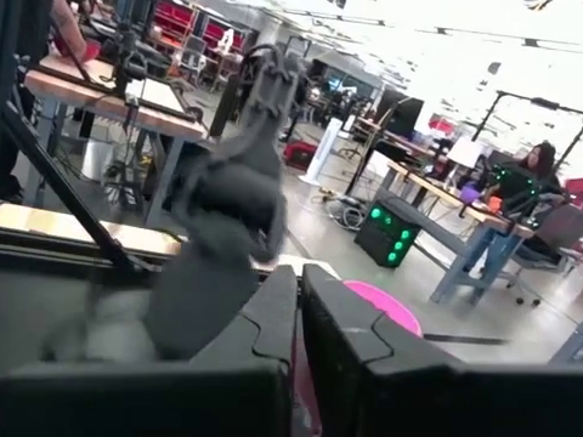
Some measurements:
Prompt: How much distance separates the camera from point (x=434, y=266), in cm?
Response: It's roughly 410 cm from the lens.

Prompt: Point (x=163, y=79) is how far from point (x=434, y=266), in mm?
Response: About 3098 mm, straight-line.

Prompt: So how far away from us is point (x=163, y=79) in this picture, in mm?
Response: Roughly 2471 mm.

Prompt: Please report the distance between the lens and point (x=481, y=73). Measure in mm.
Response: The depth is 4597 mm.

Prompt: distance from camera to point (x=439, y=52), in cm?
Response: Close to 474 cm.

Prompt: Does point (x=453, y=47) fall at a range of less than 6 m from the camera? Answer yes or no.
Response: yes

